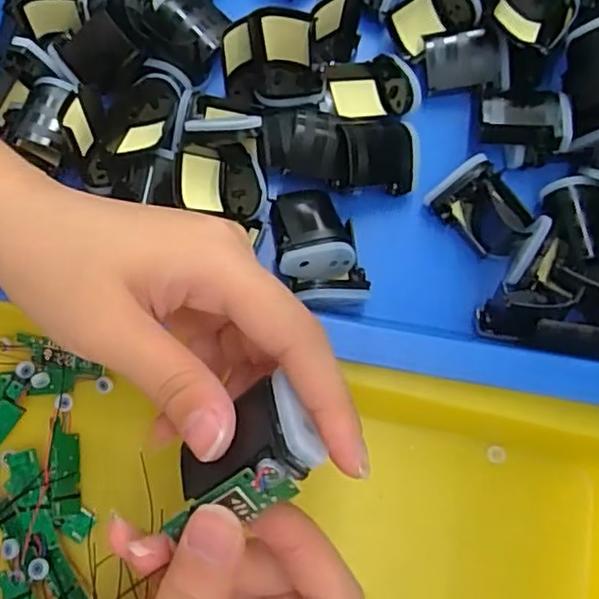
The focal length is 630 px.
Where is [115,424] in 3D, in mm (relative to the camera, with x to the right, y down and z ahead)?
(-84, 56, 282)

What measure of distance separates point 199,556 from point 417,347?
138mm

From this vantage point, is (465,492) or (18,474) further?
(465,492)

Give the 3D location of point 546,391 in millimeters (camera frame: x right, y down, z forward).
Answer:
(101, 37, 272)

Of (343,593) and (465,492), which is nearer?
(343,593)

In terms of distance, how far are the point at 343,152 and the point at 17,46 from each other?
0.164 metres

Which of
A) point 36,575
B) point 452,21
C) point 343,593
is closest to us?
point 343,593

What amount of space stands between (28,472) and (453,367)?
188 mm

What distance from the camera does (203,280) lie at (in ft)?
0.580

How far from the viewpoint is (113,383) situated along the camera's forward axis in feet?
0.937

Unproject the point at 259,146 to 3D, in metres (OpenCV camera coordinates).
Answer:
(-0.020, -0.074, 0.303)

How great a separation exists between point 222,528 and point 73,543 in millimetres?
139

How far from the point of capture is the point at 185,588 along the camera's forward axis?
163mm

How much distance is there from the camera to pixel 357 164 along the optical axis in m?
0.303

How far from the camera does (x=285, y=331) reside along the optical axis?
17.4 cm

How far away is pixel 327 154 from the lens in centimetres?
30.4

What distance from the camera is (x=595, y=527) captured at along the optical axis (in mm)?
285

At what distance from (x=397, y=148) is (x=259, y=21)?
8.9cm

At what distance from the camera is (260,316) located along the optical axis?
17.3cm

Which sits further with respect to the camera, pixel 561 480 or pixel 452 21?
pixel 452 21

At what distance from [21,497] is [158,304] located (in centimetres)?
14.0

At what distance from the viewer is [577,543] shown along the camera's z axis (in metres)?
0.286

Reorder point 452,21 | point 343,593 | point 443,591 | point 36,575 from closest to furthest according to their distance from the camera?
point 343,593, point 36,575, point 443,591, point 452,21
